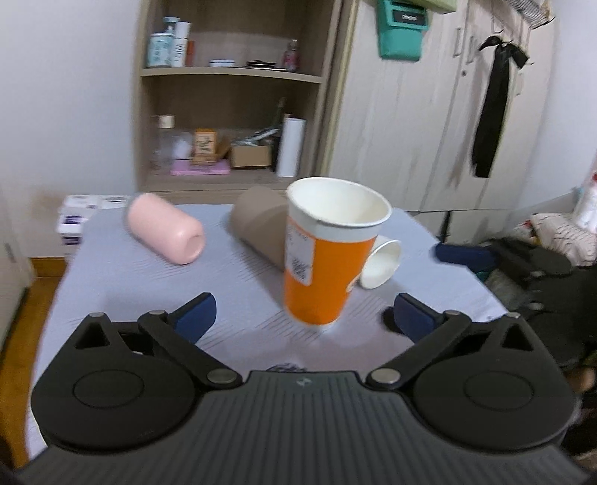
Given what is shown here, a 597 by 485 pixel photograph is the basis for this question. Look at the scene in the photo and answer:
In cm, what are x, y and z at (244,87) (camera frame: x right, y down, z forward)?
(-19.1, -47.7, 83.6)

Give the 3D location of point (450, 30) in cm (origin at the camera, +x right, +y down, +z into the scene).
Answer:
(43.3, -57.9, 56.3)

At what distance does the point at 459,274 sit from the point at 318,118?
52.4 centimetres

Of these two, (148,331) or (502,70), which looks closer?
(148,331)

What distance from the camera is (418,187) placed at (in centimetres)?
84.1

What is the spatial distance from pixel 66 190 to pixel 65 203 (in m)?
0.268

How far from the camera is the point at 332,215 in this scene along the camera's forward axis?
0.829ft

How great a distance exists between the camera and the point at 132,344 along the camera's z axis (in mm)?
79

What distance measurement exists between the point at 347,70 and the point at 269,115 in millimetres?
396

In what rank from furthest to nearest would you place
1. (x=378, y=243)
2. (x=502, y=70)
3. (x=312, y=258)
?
(x=502, y=70), (x=378, y=243), (x=312, y=258)

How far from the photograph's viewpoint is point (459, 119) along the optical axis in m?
0.742

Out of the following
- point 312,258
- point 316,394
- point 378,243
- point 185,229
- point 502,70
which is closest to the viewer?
point 316,394

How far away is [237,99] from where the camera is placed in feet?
2.794

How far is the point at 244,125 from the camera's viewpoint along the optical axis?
35.77 inches

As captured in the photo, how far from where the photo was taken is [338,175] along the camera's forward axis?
739 millimetres

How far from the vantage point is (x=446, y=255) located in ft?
0.704

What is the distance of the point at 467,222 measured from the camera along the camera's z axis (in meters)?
1.057

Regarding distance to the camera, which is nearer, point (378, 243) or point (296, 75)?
point (378, 243)

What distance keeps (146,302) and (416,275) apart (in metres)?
0.348

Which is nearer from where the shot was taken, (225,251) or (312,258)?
(312,258)

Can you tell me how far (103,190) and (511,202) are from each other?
6.214 ft

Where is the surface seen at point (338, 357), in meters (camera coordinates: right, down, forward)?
(0.035, 0.121, 0.242)

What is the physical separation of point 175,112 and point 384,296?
85.3 cm
